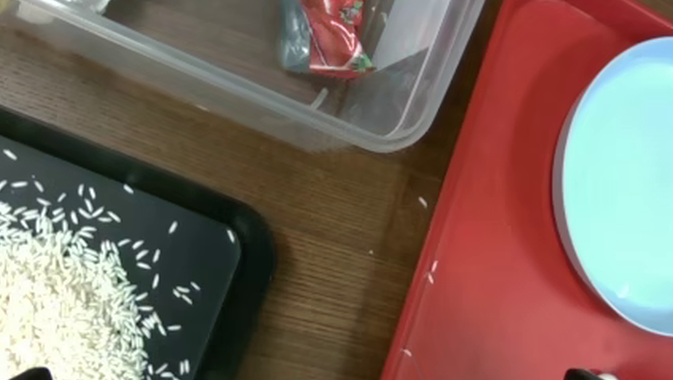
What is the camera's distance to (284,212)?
0.888ft

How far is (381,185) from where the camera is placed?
0.29 metres

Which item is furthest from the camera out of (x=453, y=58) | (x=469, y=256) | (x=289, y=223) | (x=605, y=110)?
(x=605, y=110)

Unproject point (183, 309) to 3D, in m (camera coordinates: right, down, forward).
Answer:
(-0.076, 0.059, 0.248)

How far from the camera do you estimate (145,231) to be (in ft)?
0.80

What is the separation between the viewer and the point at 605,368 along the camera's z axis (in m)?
0.33

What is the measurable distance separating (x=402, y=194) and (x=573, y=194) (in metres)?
0.11

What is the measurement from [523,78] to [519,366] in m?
0.17

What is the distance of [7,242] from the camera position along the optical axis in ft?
0.74

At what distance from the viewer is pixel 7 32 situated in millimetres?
234

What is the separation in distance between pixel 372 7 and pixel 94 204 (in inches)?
7.02

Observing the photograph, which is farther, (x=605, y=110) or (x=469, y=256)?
(x=605, y=110)

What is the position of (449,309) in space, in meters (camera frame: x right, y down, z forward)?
(0.065, 0.068, 0.295)

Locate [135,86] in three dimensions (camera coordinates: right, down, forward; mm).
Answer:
(-99, -51, 251)

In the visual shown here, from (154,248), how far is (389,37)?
154 mm

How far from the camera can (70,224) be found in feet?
0.77

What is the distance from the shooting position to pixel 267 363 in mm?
263

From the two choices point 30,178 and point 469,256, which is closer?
point 30,178

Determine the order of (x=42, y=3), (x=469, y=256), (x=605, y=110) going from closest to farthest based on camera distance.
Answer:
(x=42, y=3) → (x=469, y=256) → (x=605, y=110)

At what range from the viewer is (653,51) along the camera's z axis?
13.30 inches

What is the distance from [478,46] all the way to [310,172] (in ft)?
0.42

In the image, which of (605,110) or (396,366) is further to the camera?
(605,110)

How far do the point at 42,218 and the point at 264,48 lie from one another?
0.14m
